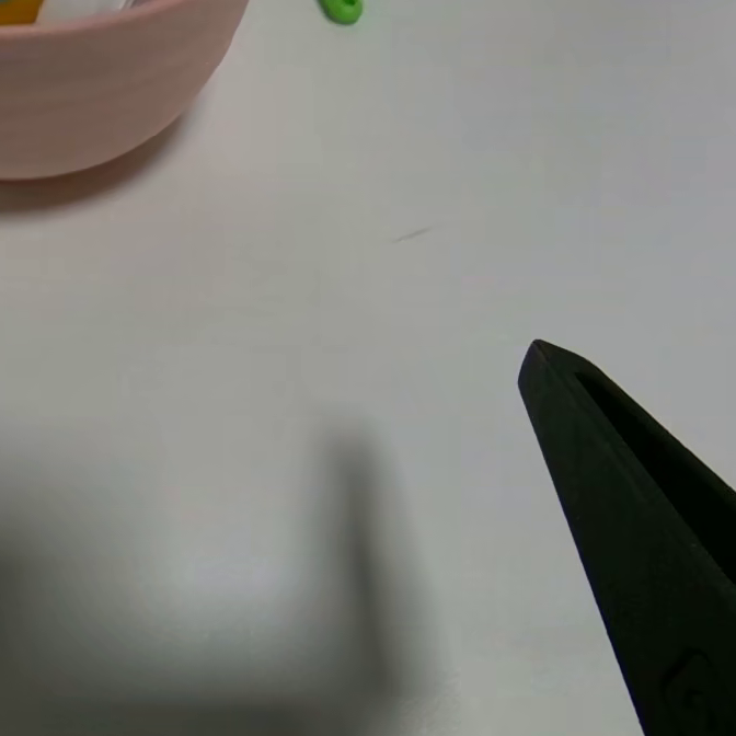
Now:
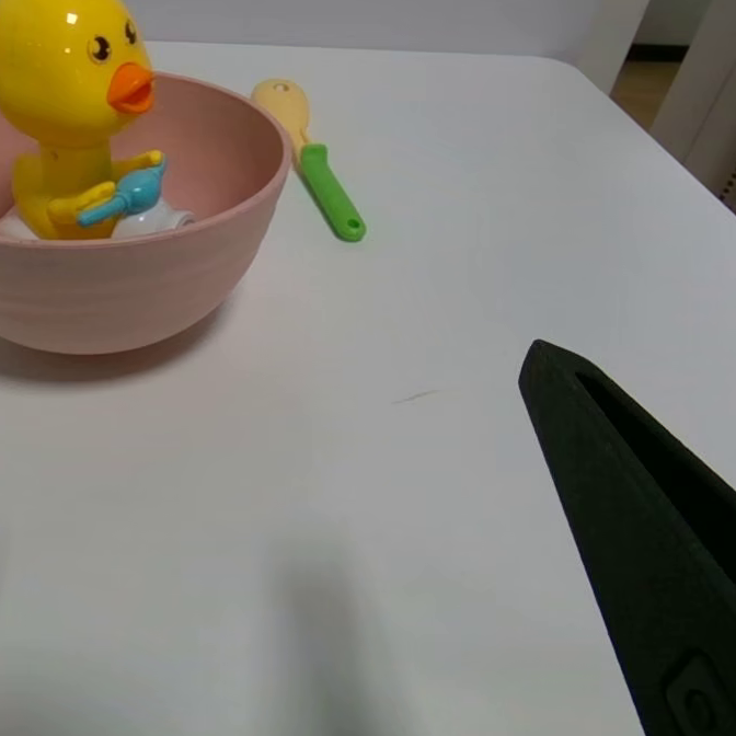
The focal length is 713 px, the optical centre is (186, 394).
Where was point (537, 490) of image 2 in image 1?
hidden
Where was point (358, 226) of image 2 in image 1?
[354, 3]
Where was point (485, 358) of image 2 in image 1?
[496, 180]
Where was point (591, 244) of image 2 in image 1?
[625, 32]
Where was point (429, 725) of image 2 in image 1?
[421, 620]
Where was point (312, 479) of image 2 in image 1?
[295, 334]
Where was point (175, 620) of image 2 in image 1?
[138, 510]
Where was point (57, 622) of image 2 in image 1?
[1, 517]
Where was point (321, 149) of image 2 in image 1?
out of view
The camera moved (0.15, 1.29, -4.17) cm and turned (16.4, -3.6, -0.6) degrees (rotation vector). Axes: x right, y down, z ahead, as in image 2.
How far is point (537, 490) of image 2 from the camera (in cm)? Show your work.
Same point in image 1: hidden, so can't triangulate
Depth ≈ 24.5 cm
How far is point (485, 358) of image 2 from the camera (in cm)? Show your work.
Same point in image 1: (496, 180)
Lens distortion: small
With the camera's turn undone = (496, 180) rotated by (-16.4, 3.6, 0.6) degrees = (538, 391)
Disparity in x = 538 − 485 = 53 px
Pixels from centre = 538 − 186 = 352 px
Depth = (focal length × move right − pixels from centre × move ahead) / disparity = (713 × 0.15 − 352 × (-4.17)) / 53 = (106.95 − (-1467.84)) / 53 = 1574.79 / 53 = 29.7 cm
